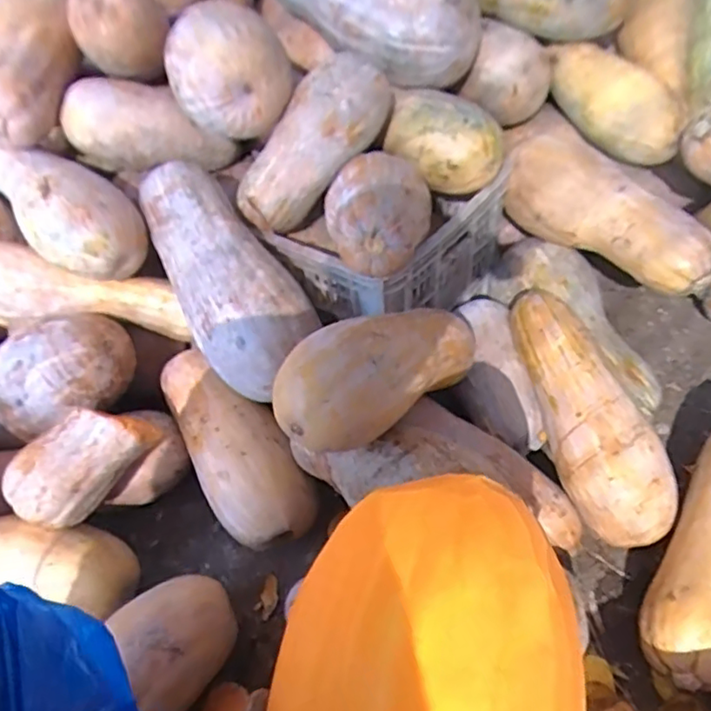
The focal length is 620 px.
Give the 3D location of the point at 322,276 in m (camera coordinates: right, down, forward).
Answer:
(-0.045, -0.109, 0.868)

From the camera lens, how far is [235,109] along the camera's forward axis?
0.782m

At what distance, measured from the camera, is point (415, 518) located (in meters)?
0.372

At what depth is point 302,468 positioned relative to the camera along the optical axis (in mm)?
783

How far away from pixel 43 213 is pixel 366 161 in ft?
1.349

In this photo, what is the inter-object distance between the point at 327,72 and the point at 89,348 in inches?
18.85

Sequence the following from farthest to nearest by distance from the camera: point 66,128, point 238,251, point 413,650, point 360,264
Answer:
point 66,128 → point 238,251 → point 360,264 → point 413,650

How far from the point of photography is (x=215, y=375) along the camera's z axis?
81.4 cm

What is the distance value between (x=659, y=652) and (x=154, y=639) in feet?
1.708

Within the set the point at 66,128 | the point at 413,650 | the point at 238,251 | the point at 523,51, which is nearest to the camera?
the point at 413,650

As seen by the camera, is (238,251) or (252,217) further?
(252,217)

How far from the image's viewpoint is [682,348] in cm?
101.4

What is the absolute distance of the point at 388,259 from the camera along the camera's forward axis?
70.5 centimetres

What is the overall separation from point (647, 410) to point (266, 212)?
0.582 m

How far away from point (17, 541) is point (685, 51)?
120.9 centimetres

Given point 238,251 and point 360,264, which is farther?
point 238,251

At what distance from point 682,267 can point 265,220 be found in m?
0.565

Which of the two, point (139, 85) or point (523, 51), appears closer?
point (139, 85)

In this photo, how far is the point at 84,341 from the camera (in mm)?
792

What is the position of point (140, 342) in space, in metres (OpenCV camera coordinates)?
(-0.311, -0.018, 0.904)

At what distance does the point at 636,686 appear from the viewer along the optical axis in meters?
0.696

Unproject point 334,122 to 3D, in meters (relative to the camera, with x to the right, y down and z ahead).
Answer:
(-0.028, -0.308, 0.827)

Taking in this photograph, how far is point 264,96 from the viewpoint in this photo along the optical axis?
2.630 feet
